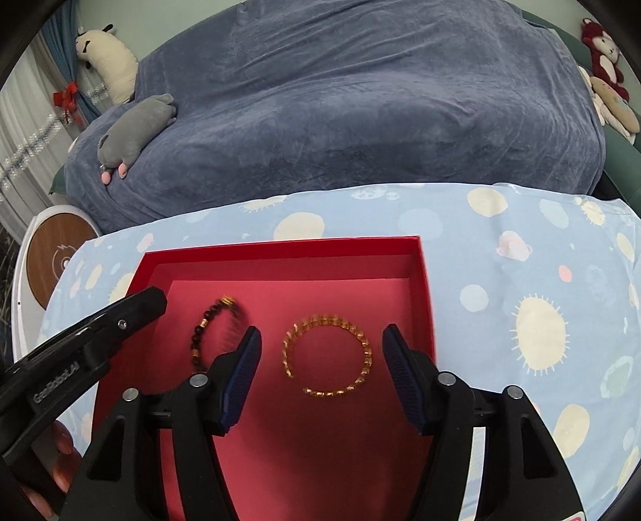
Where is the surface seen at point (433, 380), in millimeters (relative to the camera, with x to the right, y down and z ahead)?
(40, 40, 77)

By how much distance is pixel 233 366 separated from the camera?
8.0 centimetres

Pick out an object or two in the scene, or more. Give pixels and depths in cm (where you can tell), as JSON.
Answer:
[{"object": "red box", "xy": [424, 289], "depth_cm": 13.0}, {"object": "gold bracelet", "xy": [367, 353]}]

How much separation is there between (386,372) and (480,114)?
696 mm

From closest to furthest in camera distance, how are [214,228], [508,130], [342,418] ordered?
1. [342,418]
2. [214,228]
3. [508,130]

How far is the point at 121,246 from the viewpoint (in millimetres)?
313

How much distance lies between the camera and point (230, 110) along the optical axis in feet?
2.298

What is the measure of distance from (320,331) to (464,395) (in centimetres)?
12.1

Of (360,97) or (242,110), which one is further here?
(242,110)

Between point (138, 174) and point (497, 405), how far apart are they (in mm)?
1034

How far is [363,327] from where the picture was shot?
0.171 metres

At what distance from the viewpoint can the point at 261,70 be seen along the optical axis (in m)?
0.724

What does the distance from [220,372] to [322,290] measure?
124mm

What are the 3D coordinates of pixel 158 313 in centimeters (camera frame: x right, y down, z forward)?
(-9.6, 2.5, 12.2)

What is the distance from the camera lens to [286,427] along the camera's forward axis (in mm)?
141

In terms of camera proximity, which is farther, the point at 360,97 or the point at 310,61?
the point at 310,61

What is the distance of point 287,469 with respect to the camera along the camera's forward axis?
12.3cm

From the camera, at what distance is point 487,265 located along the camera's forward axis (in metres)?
0.176
